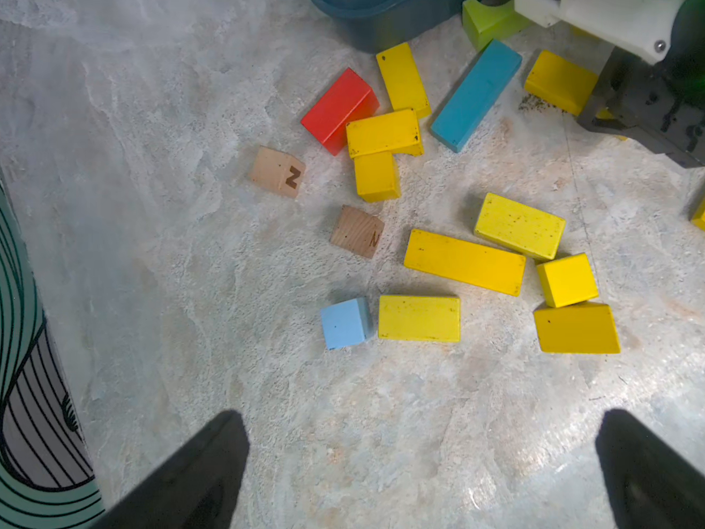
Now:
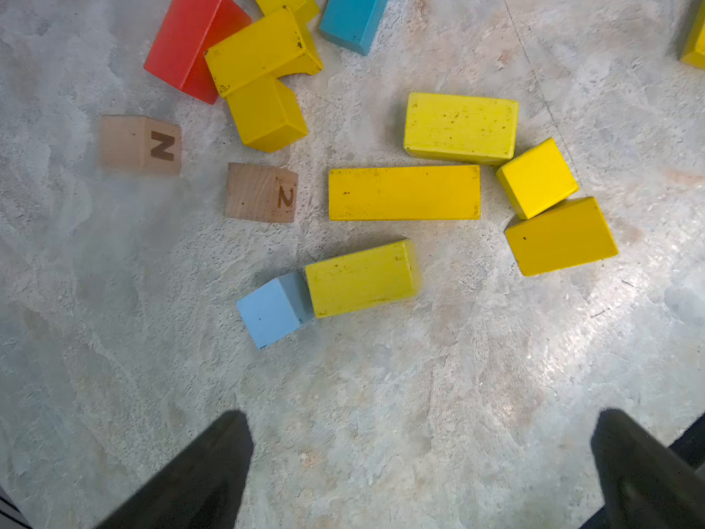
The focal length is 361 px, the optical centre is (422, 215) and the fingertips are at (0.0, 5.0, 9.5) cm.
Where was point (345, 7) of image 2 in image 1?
[452, 118]
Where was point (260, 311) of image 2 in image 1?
[337, 320]
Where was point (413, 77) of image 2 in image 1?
[488, 178]
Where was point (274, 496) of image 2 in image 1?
[297, 478]
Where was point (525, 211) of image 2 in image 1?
[555, 302]
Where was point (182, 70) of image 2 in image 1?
[327, 130]
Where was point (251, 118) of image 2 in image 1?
[368, 177]
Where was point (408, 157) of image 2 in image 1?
[472, 235]
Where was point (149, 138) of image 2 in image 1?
[288, 170]
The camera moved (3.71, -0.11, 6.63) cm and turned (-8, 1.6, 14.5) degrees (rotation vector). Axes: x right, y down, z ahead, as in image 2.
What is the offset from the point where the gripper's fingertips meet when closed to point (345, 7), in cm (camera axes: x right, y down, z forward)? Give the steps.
Match in image 1: (452, 118)
Lens distortion: small
With the camera's turn undone = (452, 118) rotated by (8, -1.6, -14.5) degrees = (410, 59)
Disparity in x = 410 - 345 = 65 px
Pixels from centre = 410 - 422 = -12 px
Depth = (focal length * move right - pixels from centre * move ahead) / disparity = (361 * 3.71 - (-12) * 6.63) / 65 = (1339.31 - (-79.56)) / 65 = 1418.87 / 65 = 21.8 cm
Right of the camera ~ -4.6 cm
Down from the camera ~ -11.8 cm
From the fingertips = (right, down, depth) - fingertips = (-4.6, -11.8, 21.8) - (0.0, 5.0, 9.5) = (-4.6, -16.8, 12.3) cm
If I closed now, would that point be between the fingertips? no
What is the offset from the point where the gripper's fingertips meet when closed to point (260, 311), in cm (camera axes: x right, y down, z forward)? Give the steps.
Match in image 1: (337, 320)
Lens distortion: small
With the camera's turn undone = (337, 320) rotated by (8, -1.6, -14.5) degrees = (351, 287)
Disparity in x = 351 - 260 = 91 px
Pixels from centre = 351 - 422 = -71 px
Depth = (focal length * move right - pixels from centre * move ahead) / disparity = (361 * 3.71 - (-71) * 6.63) / 91 = (1339.31 - (-470.73)) / 91 = 1810.04 / 91 = 19.9 cm
Right of the camera ~ -8.9 cm
Down from the camera ~ 4.9 cm
From the fingertips = (right, down, depth) - fingertips = (-8.9, 4.9, 19.9) - (0.0, 5.0, 9.5) = (-8.9, -0.1, 10.4) cm
If I closed now, would that point be between the fingertips? no
